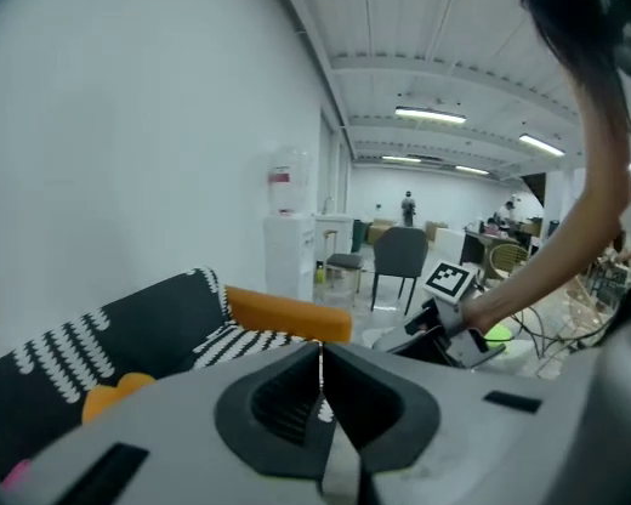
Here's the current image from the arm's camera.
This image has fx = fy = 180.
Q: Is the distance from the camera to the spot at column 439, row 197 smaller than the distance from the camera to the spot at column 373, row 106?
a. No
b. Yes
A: a.
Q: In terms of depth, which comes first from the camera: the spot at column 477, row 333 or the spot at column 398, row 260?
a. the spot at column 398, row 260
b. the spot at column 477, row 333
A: b.
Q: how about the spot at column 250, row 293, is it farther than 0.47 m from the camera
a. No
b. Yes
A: b.
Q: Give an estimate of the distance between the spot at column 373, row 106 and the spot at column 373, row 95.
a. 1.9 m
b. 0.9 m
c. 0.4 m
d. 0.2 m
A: c.
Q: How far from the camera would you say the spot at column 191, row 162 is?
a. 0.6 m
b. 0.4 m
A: a.
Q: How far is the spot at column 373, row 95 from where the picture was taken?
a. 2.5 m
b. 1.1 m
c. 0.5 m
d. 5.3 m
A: a.
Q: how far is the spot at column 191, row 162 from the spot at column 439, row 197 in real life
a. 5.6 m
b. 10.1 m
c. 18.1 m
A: a.
